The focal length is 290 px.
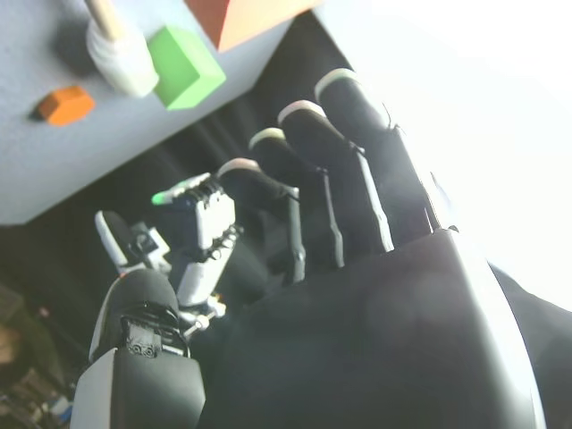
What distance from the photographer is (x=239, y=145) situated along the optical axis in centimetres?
85.6

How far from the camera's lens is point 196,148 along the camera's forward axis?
0.82 meters

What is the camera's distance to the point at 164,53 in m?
0.32

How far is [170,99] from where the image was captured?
0.34 m

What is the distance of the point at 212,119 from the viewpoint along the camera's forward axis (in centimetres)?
82.5

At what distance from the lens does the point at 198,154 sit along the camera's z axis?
2.720 ft

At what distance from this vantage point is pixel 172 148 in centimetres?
80.7

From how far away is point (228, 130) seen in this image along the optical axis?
2.768ft

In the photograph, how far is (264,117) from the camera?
2.785 ft
